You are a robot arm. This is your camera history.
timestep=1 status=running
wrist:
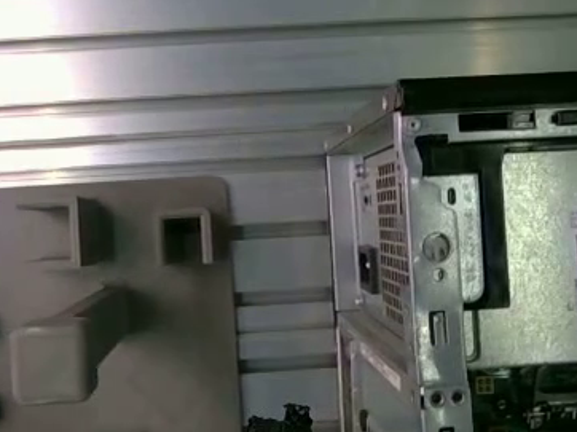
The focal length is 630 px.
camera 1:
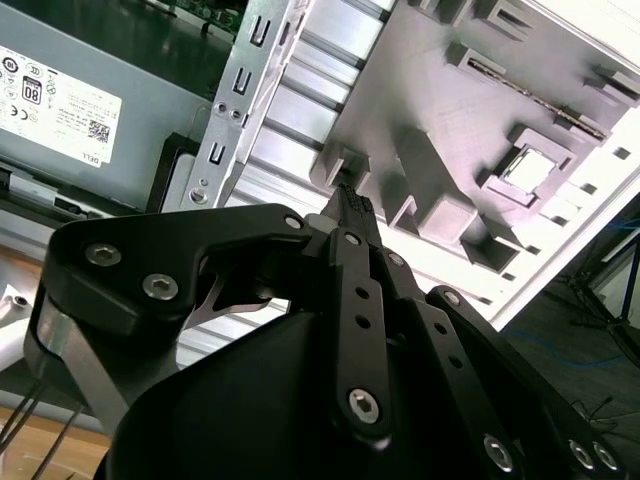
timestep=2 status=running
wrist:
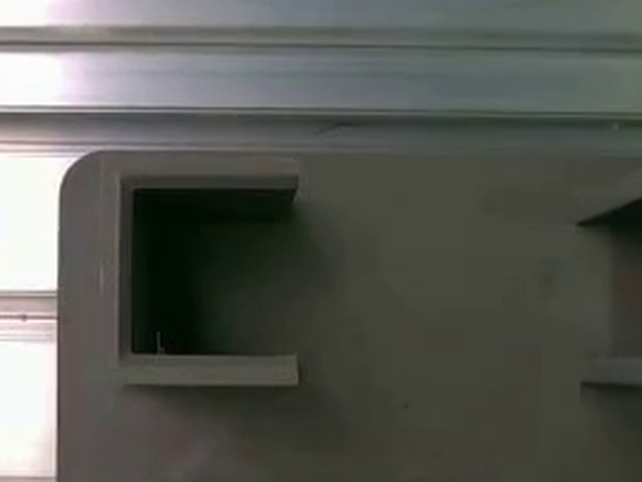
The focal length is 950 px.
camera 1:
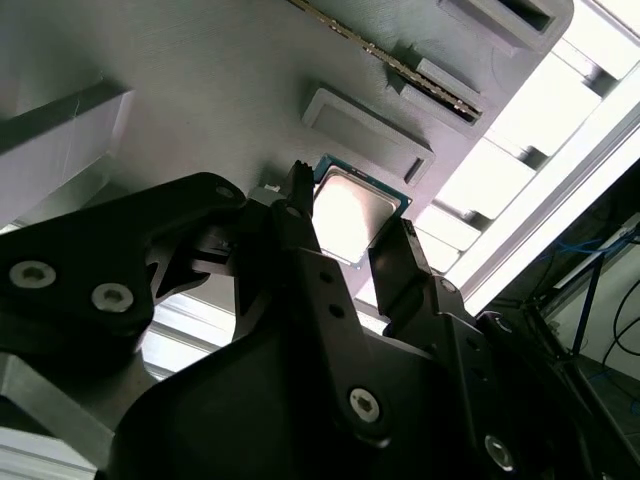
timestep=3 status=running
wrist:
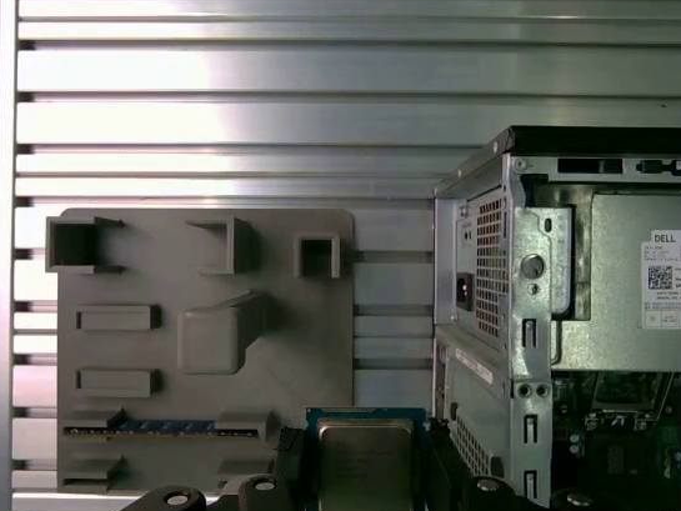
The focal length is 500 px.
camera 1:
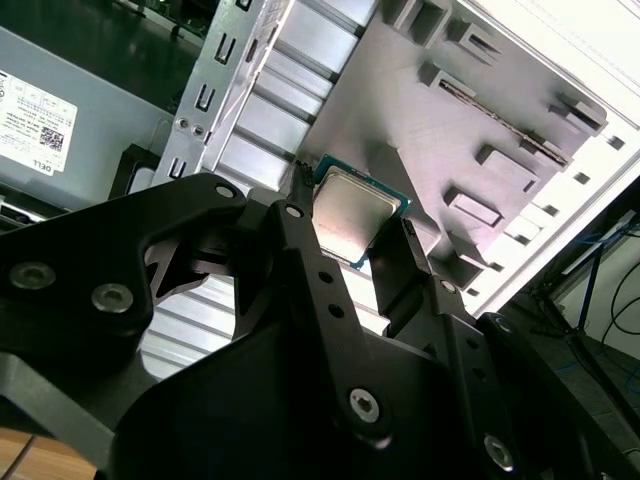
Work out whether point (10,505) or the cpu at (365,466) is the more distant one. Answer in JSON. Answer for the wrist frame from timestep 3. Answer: {"answer": "point (10,505)"}
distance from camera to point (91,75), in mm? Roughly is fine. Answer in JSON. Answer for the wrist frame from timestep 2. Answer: {"answer_mm": 207}
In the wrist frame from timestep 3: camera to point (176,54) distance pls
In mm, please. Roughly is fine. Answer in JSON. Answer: {"answer_mm": 372}
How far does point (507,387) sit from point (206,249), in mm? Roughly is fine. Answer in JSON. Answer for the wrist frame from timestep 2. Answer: {"answer_mm": 69}
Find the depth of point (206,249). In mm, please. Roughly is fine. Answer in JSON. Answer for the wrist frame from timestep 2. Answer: {"answer_mm": 196}
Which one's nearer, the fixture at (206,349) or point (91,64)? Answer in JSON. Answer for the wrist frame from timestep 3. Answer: {"answer": "fixture at (206,349)"}
